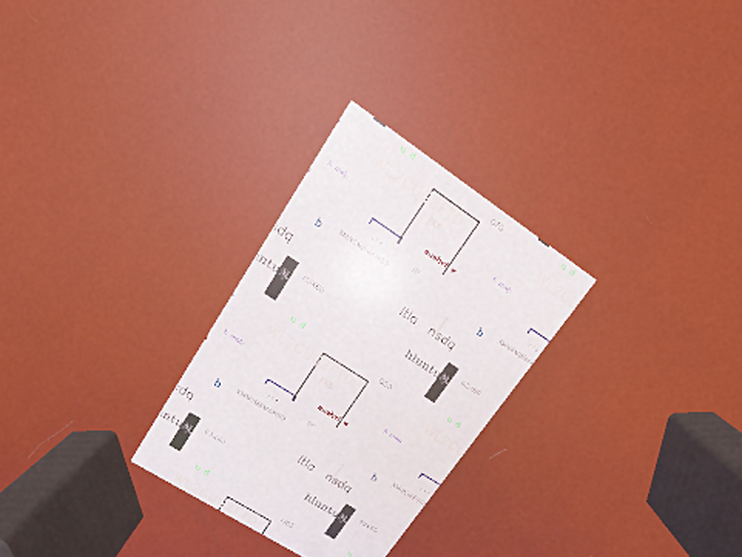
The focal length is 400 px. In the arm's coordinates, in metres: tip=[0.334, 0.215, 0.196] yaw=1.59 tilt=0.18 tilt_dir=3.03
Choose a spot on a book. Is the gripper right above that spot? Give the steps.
Book: pixel (360, 352)
Going straight down, the gripper lands at: (382, 326)
Error right in the image ≈ -0.013 m
Error up in the image ≈ -0.015 m
Image right, in the arm's axes = (cos(yaw), sin(yaw)) = (cos(1.59), sin(1.59)) = (-0.019, 1.000)
Image up, in the arm's axes = (-sin(yaw), cos(yaw)) = (-1.000, -0.019)
Move = error right × image right + error up × image up = -0.013 × (-0.019, 1.000) + (-0.015) × (-1.000, -0.019) = (0.015, -0.013) m
New position = tip + move = (0.334, 0.215) + (0.015, -0.013) = (0.349, 0.202) m
Length of the move = √(0.015² + (-0.013)²) = 0.01985 m
Lined up (within 0.02 m)? 0.01985 < 0.02, so yes
